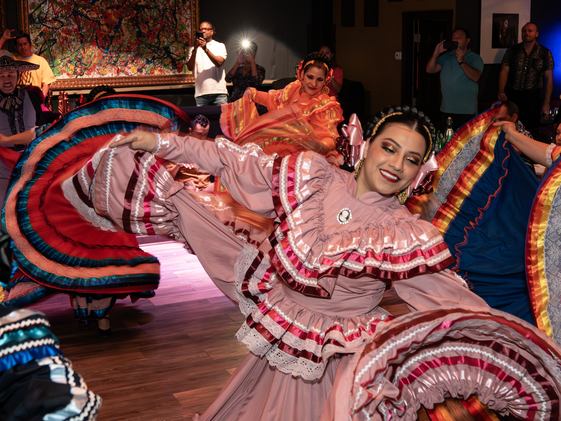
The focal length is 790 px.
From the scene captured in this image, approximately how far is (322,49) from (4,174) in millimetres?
5119

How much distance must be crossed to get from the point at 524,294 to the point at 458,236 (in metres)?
0.42

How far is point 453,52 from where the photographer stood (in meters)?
9.50

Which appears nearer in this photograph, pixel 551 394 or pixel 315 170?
pixel 551 394

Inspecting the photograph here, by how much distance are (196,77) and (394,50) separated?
3.23 m

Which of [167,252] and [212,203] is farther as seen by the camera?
[167,252]

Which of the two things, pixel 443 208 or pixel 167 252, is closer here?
pixel 443 208

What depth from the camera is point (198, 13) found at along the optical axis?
1304cm

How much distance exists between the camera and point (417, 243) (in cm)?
250

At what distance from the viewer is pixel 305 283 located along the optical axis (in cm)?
252

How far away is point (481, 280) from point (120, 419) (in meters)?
1.78

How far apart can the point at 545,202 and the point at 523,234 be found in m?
0.47

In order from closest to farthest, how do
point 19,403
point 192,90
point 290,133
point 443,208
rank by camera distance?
point 19,403 → point 443,208 → point 290,133 → point 192,90

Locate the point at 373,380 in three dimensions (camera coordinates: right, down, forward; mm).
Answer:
(238, 436, 2002)

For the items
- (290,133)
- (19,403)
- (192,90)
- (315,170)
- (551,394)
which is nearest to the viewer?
(19,403)

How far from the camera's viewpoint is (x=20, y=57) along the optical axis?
765 centimetres

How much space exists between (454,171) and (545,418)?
151 cm

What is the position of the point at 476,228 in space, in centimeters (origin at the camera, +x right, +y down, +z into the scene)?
(86, 8, 345)

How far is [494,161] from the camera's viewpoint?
3497mm

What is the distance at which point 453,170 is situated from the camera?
3.57 metres

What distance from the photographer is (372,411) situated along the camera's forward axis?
2004 millimetres

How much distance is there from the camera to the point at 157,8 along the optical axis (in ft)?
41.8

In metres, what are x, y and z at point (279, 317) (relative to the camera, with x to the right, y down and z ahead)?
(0.00, 0.36, 2.63)
